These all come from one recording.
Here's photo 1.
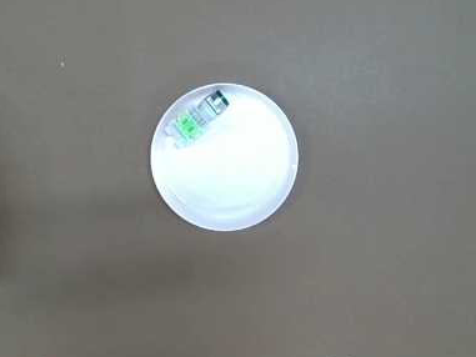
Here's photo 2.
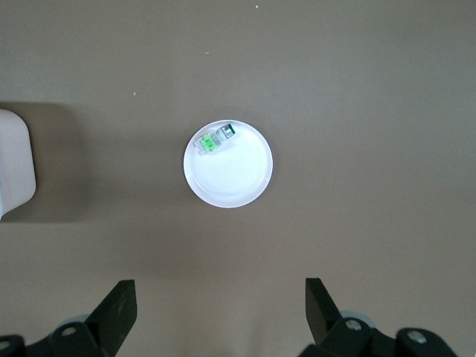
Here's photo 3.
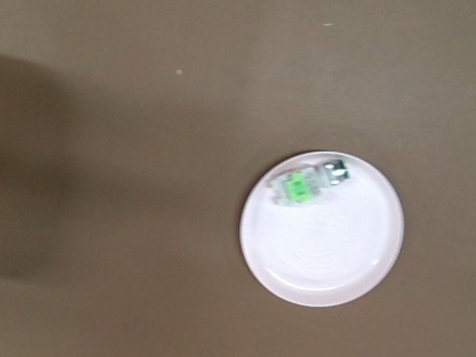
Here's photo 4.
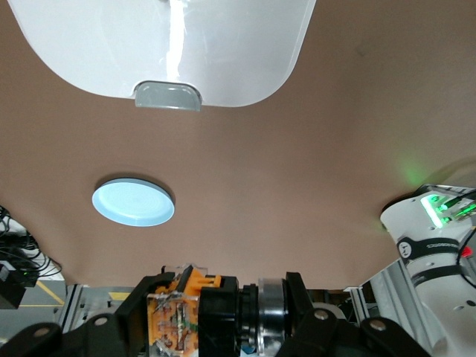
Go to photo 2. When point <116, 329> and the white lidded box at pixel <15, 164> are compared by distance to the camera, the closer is point <116, 329>.
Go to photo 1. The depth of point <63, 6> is 60 cm.
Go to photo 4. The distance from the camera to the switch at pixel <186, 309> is 13 cm.
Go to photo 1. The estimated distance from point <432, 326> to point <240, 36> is 45 cm.
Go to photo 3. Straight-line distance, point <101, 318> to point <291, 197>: 28 cm.
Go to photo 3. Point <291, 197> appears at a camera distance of 54 cm.
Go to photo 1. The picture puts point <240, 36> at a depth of 61 cm.
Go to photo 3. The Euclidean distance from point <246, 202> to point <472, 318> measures 32 cm.
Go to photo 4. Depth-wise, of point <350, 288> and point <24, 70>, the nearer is point <24, 70>.
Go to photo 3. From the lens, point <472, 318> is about 59 cm away.
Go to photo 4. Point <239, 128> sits 52 cm from the camera.
